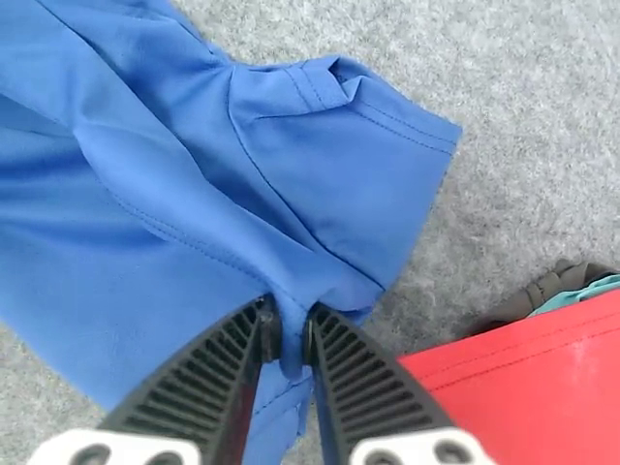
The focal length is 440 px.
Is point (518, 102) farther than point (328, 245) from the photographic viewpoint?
Yes

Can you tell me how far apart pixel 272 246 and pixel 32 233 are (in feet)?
0.315

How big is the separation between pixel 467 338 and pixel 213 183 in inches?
5.07

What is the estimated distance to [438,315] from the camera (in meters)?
0.237

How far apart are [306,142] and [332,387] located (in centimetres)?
12.7

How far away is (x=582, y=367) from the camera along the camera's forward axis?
0.616 feet

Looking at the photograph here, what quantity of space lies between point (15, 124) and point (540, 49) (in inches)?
10.87

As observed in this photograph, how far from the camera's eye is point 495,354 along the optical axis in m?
0.188

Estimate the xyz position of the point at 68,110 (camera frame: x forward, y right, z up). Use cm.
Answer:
(16.7, -8.9, 4.4)

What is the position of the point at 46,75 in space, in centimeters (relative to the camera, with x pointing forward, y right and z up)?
(16.9, -9.9, 5.8)

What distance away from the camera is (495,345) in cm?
18.8

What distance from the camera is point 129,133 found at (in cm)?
16.5

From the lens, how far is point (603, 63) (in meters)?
0.272

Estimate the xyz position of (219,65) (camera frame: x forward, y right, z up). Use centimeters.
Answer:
(19.4, -3.8, 7.1)

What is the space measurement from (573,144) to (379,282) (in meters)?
0.157

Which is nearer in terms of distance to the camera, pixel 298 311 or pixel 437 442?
pixel 437 442

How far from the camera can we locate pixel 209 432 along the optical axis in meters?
0.083

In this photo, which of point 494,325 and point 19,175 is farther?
point 494,325

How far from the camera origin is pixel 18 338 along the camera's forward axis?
0.194 meters

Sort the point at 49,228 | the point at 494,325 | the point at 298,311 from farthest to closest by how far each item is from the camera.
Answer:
the point at 494,325
the point at 49,228
the point at 298,311

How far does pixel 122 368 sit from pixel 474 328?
6.93 inches

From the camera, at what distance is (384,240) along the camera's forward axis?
0.671 feet

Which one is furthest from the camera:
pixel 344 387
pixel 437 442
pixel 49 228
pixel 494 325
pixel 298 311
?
pixel 494 325
